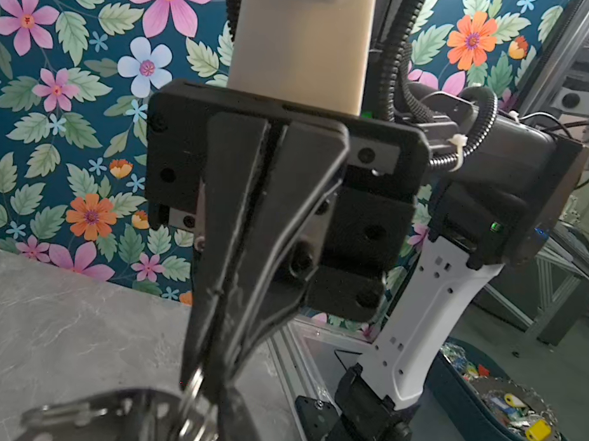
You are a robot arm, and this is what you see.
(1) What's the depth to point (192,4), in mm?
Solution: 609 mm.
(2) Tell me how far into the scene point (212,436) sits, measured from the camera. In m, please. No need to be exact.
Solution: 0.09 m.
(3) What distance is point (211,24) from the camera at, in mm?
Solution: 631 mm.
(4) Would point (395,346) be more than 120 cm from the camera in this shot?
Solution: No.
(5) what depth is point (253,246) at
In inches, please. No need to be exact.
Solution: 5 in.
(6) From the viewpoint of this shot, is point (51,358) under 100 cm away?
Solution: Yes.
